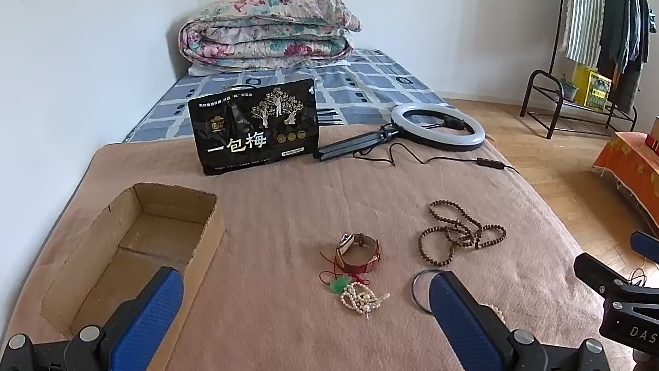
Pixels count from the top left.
the black snack bag at (241, 126) is the destination; in depth from the camera, the clothes rack at (544, 92) goes closer
The vertical direction in the picture that takes the cardboard box at (150, 227) to the black snack bag at (241, 126) is up.
the depth move for the cardboard box at (150, 227) to reach the clothes rack at (544, 92), relative to the camera, is farther
Horizontal move in the image needed to bring the black snack bag at (241, 126) to the clothes rack at (544, 92): right.
direction to move the clothes rack at (544, 92) to reach the cardboard box at (150, 227), left or right: left
In image terms, the vertical direction the cardboard box at (150, 227) must move to reach the clothes rack at (544, 92) is up.
